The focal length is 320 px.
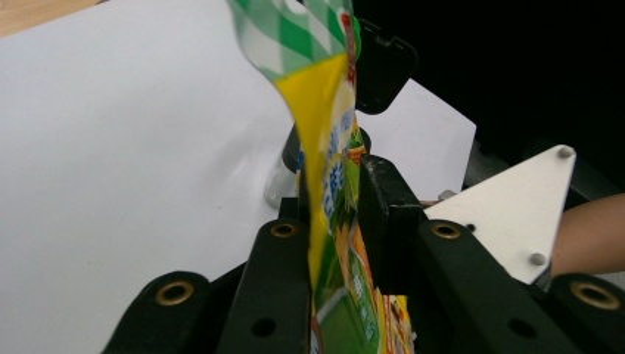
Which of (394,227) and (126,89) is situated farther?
(126,89)

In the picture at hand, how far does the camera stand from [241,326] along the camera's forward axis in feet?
0.167

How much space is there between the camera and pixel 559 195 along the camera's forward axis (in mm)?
142

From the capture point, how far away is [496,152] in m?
1.386

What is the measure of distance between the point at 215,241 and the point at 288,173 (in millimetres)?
88

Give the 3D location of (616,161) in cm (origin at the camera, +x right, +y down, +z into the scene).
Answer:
(105.4, -5.4, 110.1)

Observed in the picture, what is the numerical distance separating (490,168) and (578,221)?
1397 millimetres

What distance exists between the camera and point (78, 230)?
0.248m

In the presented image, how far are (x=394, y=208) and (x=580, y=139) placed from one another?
4.591ft

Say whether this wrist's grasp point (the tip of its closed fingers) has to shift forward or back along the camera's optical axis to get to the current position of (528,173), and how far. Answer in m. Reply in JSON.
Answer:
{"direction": "forward", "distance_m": 0.037}

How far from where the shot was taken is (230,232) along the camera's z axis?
0.961 feet

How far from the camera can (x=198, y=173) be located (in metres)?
0.311

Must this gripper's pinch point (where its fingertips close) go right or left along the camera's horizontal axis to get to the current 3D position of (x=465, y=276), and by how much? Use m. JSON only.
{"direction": "right", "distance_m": 0.019}

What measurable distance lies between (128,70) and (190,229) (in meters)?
0.196

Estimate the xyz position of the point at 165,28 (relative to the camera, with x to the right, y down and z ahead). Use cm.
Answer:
(-18.3, -18.5, 39.5)

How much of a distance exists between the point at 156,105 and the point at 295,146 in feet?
0.561

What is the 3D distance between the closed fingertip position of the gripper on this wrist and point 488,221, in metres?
0.080

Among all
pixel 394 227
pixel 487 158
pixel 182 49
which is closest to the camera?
pixel 394 227

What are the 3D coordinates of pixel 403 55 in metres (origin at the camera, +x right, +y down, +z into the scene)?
(0.075, -0.101, 0.264)

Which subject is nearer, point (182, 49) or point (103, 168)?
point (103, 168)

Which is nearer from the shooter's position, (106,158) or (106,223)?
(106,223)

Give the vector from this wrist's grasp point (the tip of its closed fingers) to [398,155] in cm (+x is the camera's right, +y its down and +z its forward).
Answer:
(10.6, -3.1, 31.8)

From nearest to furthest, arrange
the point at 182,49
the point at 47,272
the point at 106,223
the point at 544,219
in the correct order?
the point at 544,219
the point at 47,272
the point at 106,223
the point at 182,49

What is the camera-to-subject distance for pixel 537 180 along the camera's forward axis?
14.6 centimetres

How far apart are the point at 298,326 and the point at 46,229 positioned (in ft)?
0.908

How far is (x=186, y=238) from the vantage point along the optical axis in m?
0.276

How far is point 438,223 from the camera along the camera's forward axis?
0.252 feet
